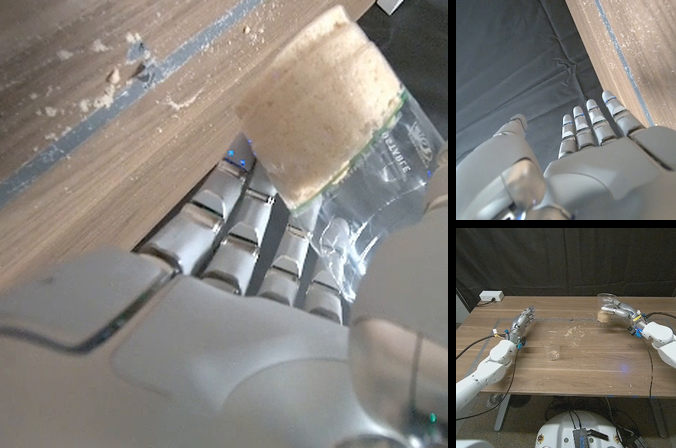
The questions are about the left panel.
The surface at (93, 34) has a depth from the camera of 204 millimetres.
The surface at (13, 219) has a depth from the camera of 264 millimetres.
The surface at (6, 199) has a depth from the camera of 246 millimetres.
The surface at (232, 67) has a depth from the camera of 360 millimetres.
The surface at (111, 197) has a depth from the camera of 351 millimetres.
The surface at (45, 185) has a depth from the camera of 265 millimetres.
